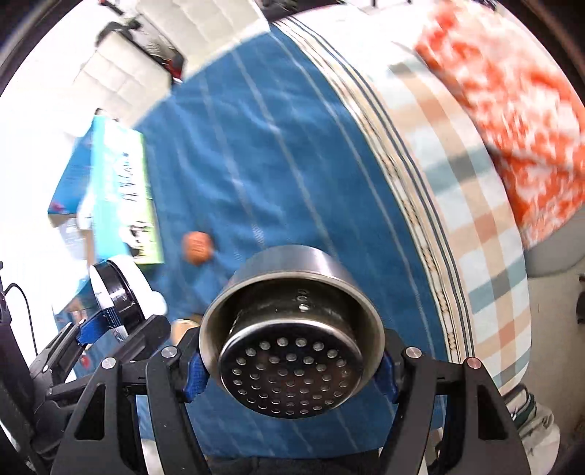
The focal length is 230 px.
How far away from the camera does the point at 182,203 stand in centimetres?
28.5

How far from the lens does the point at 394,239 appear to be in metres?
0.213

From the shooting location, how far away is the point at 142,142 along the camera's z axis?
0.323 metres

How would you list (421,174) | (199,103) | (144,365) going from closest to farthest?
1. (144,365)
2. (421,174)
3. (199,103)

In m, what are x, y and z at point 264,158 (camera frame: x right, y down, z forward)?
(-0.033, -0.102, 0.241)

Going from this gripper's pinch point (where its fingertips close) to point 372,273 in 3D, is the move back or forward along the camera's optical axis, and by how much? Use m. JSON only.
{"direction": "forward", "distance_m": 0.089}

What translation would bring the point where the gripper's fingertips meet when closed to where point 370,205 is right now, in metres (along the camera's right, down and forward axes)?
(0.076, -0.079, 0.088)

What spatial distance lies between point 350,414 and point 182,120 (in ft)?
1.616

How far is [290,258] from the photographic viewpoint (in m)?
0.084

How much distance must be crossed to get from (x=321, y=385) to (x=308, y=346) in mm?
21

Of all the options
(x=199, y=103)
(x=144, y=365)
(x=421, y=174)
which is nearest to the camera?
(x=144, y=365)

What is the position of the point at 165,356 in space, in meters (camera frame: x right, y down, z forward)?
(-0.047, 0.040, 0.066)

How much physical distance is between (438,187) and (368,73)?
0.531ft

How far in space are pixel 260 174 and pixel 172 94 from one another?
290 millimetres

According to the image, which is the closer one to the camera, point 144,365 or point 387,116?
point 144,365

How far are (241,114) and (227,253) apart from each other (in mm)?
181

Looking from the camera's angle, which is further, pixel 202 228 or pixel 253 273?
pixel 202 228

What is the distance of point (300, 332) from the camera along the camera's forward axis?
0.065m

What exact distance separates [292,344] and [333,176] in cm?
19.1

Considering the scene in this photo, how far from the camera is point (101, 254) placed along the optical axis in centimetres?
19.4

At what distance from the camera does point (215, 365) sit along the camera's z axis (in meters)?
0.079

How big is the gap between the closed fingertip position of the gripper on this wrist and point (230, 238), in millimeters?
166

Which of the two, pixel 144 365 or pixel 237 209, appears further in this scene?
pixel 237 209

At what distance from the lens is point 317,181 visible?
0.740 feet

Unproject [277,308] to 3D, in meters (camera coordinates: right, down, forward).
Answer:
(-0.005, 0.019, 0.071)

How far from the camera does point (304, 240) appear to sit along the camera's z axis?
0.236 metres

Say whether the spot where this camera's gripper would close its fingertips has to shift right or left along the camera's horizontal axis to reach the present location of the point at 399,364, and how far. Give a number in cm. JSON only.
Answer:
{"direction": "right", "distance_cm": 3.7}
